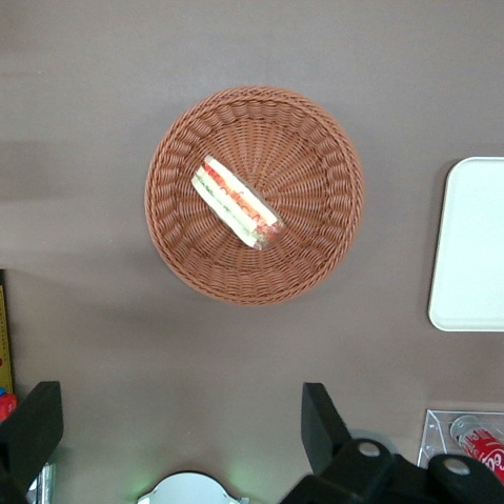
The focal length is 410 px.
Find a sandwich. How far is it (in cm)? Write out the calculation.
Location: (238, 201)
Opposite edges: (220, 218), (249, 188)
Size in the image = sqrt((249 - 220)^2 + (218 - 188)^2) = 42 px
Physical size: about 5.2 cm
Distance from the camera = focal length * physical size / size in the image = 410 * 5.2 / 42 = 50.8 cm
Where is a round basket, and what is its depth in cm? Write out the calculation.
Location: (180, 253)
Opposite edges: (145, 195), (363, 195)
Size in the image = 363 - 145 = 218 px
Physical size: about 29.1 cm
Distance from the camera = focal length * physical size / size in the image = 410 * 29.1 / 218 = 54.7 cm
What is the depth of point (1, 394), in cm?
63.9
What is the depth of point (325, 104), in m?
0.568
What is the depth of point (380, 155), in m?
0.582
